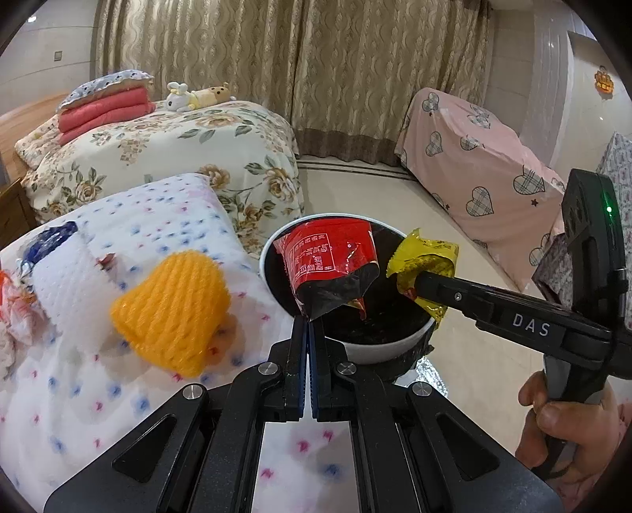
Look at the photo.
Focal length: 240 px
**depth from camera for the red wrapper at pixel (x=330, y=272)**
The z-distance from the camera to the red wrapper at pixel (x=330, y=272) is 10.0 cm.

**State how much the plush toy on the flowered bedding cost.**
Can't tell its price from a photo.

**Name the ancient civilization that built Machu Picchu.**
Machu Picchu was built by the Inca civilization.

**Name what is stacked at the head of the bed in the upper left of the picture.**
A stack of pillows.

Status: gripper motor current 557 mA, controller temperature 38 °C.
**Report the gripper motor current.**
557 mA.

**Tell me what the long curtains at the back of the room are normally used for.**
Curtains are normally used to cover windows, blocking light and giving privacy.

